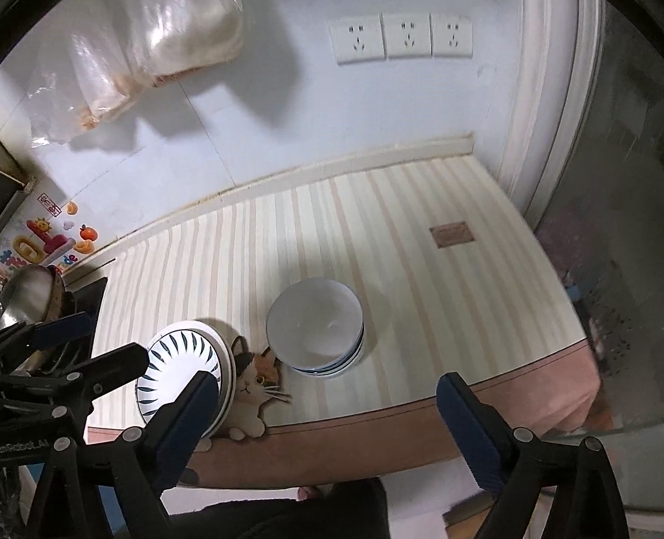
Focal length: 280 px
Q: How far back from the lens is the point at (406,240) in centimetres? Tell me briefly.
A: Estimated at 47.5 centimetres.
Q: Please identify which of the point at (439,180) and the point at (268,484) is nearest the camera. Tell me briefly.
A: The point at (268,484) is the nearer one.
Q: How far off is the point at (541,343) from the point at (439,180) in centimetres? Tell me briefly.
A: Estimated: 37.3 centimetres.
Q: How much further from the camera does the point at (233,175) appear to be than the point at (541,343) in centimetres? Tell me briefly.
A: Depth difference is 22.3 centimetres.
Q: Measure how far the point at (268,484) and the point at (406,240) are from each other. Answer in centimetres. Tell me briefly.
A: Looks like 44.1 centimetres.
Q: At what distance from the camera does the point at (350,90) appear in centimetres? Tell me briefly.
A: 44.2 centimetres.
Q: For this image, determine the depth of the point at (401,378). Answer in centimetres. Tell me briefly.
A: Roughly 35.5 centimetres from the viewpoint.
